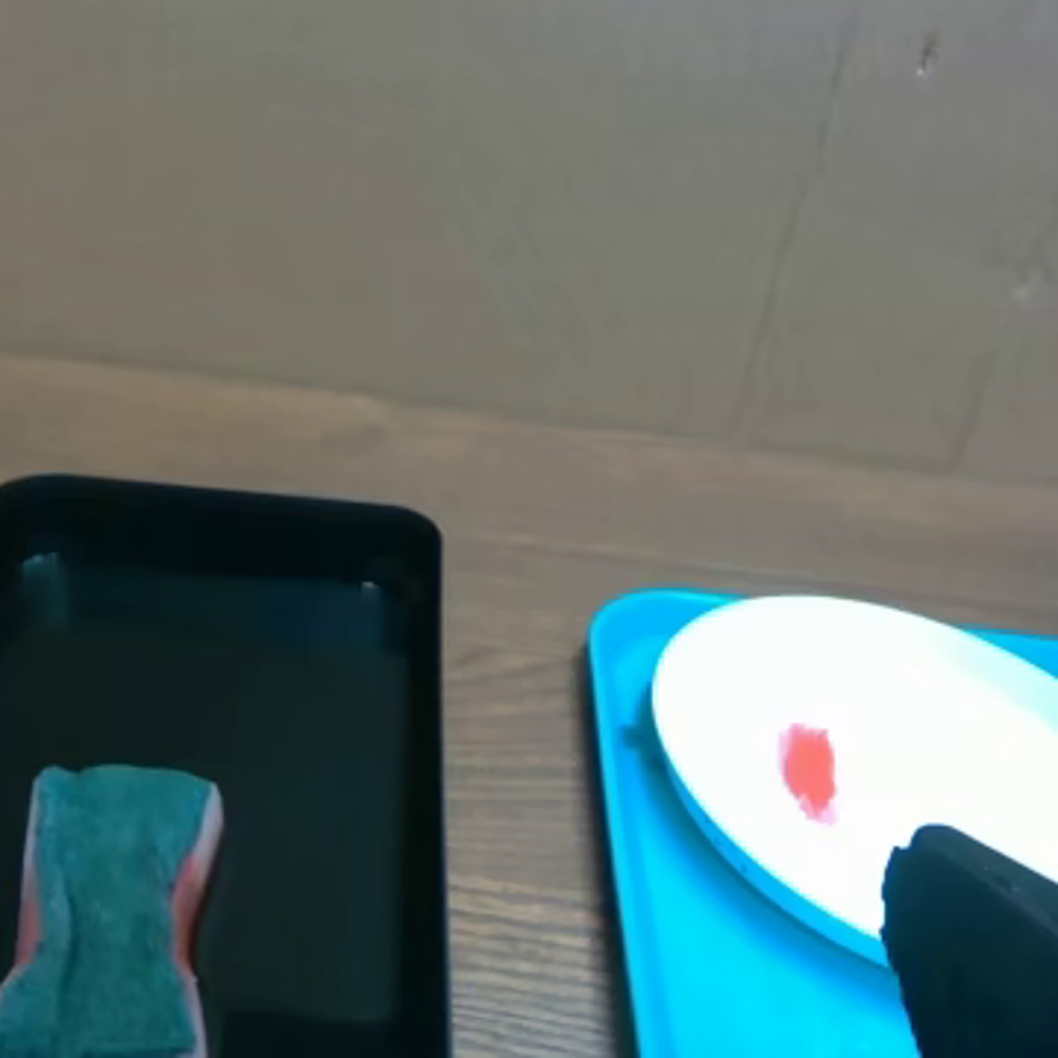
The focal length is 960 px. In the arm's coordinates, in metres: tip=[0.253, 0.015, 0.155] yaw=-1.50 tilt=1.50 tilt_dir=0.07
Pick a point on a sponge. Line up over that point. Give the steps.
Sponge: pixel (98, 994)
Spot straight below the gripper: below the picture
Offset right in the picture ≈ -0.062 m
Offset up in the picture ≈ 0.072 m
Picture right, in the arm's axes = (cos(yaw), sin(yaw)) = (cos(-1.50), sin(-1.50)) = (0.071, -0.997)
Picture up, in the arm's axes = (-sin(yaw), cos(yaw)) = (0.997, 0.071)
Move = offset right × picture right + offset up × picture up = -0.062 × (0.071, -0.997) + 0.072 × (0.997, 0.071) = (0.067, 0.067) m
New position = tip + move = (0.253, 0.015) + (0.067, 0.067) = (0.320, 0.082) m
Length of the move = √(0.067² + 0.067²) = 0.095 m
Already lined up (within 0.02 m)? 0.095 ≥ 0.02, so no
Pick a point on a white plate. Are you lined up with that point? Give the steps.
White plate: pixel (856, 724)
Spot straight below the gripper: below the picture
Offset right in the picture ≈ 0.187 m
Offset up in the picture ≈ 0.224 m
Picture right, in the arm's axes = (cos(yaw), sin(yaw)) = (cos(-1.50), sin(-1.50)) = (0.071, -0.997)
Picture up, in the arm's axes = (-sin(yaw), cos(yaw)) = (0.997, 0.071)
Move = offset right × picture right + offset up × picture up = 0.187 × (0.071, -0.997) + 0.224 × (0.997, 0.071) = (0.237, -0.171) m
New position = tip + move = (0.253, 0.015) + (0.237, -0.171) = (0.490, -0.156) m
Length of the move = √(0.237² + (-0.171)²) = 0.292 m
Lined up (within 0.02 m)? 0.292 ≥ 0.02, so no
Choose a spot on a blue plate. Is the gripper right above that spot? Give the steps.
Blue plate: pixel (745, 985)
Spot straight below the gripper: below the picture
Offset right in the picture ≈ 0.112 m
Offset up in the picture ≈ 0.108 m
Picture right, in the arm's axes = (cos(yaw), sin(yaw)) = (cos(-1.50), sin(-1.50)) = (0.071, -0.997)
Picture up, in the arm's axes = (-sin(yaw), cos(yaw)) = (0.997, 0.071)
Move = offset right × picture right + offset up × picture up = 0.112 × (0.071, -0.997) + 0.108 × (0.997, 0.071) = (0.116, -0.104) m
New position = tip + move = (0.253, 0.015) + (0.116, -0.104) = (0.369, -0.089) m
Length of the move = √(0.116² + (-0.104)²) = 0.156 m
Lined up (within 0.02 m)? 0.156 ≥ 0.02, so no
